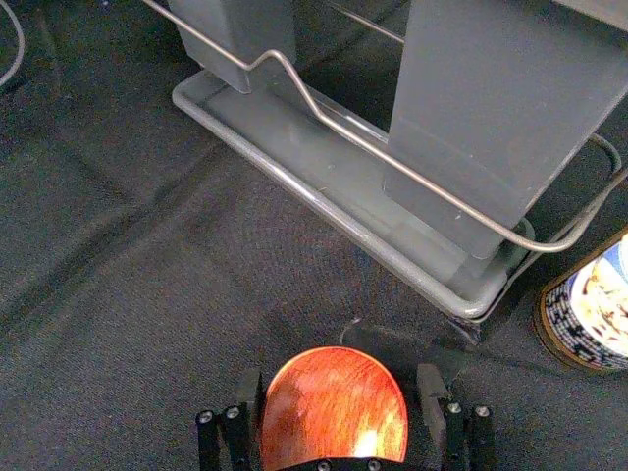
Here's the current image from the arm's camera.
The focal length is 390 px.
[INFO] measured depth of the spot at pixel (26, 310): 21 centimeters.
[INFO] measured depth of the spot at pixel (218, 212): 23 centimeters.
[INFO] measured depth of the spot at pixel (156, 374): 19 centimeters.
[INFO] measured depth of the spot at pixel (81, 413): 19 centimeters.
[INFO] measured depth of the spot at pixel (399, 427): 16 centimeters.
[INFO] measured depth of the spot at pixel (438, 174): 15 centimeters.
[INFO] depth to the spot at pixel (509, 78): 10 centimeters.
